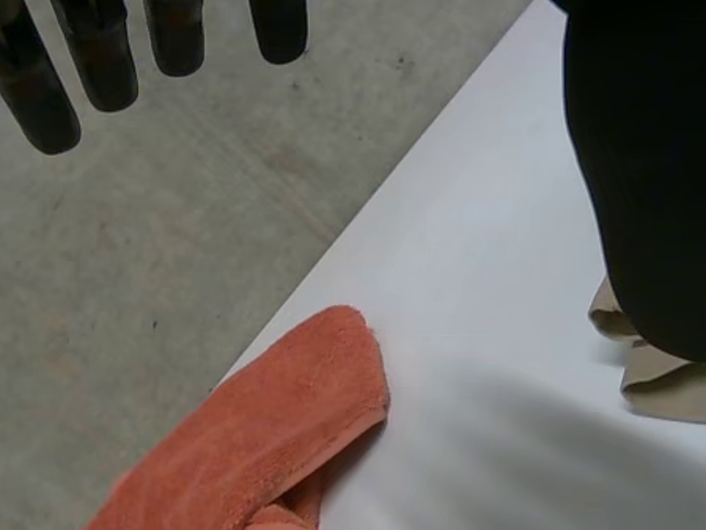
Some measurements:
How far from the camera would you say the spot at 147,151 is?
around 65.3 centimetres
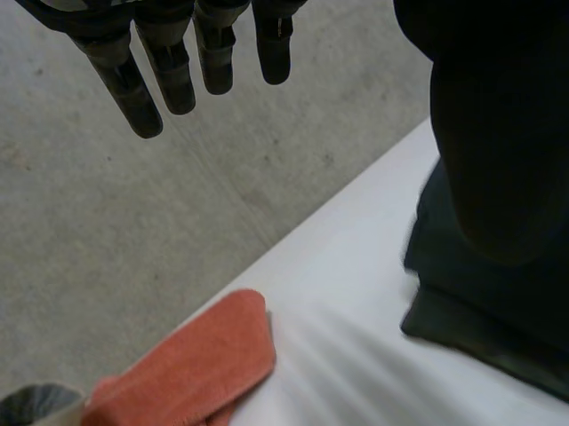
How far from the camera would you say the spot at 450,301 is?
around 27.3 centimetres
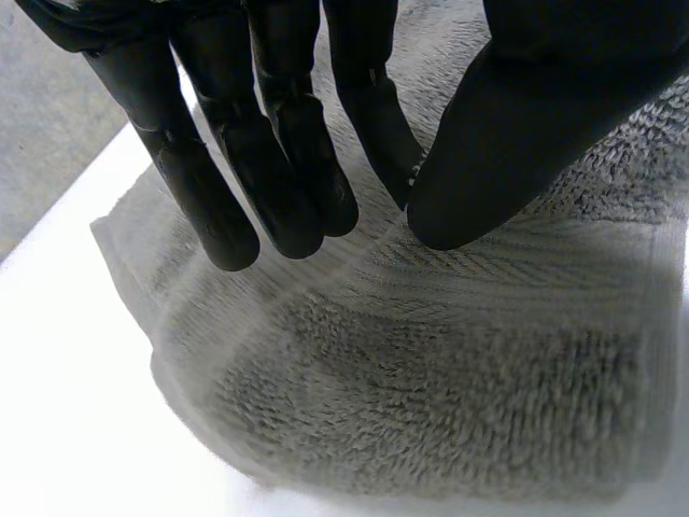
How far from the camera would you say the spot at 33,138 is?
around 52.5 centimetres
